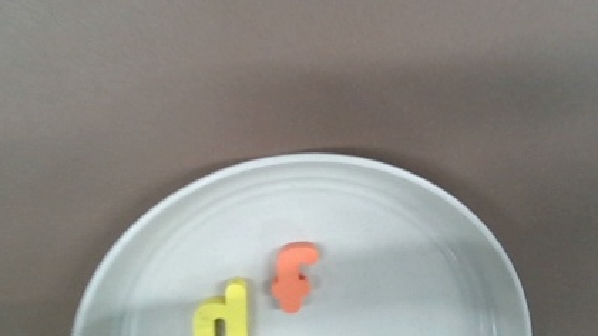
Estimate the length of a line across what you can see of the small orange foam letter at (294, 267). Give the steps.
Real size ≈ 3.2 cm
Edge pixels: (285, 310), (301, 242)
Apparent size = √((301 - 285)² + (310 - 242)²) = 70 px
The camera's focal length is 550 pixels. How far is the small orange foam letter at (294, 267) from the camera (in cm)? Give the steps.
Distance from the camera = focal length × real size / apparent size = 550 × 3.2 / 70 = 25.1 cm
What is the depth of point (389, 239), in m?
0.245
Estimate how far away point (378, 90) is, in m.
0.233
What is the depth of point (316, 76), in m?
0.229
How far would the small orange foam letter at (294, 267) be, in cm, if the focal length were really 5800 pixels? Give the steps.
Distance from the camera = focal length × real size / apparent size = 5800 × 3.2 / 70 = 265.1 cm
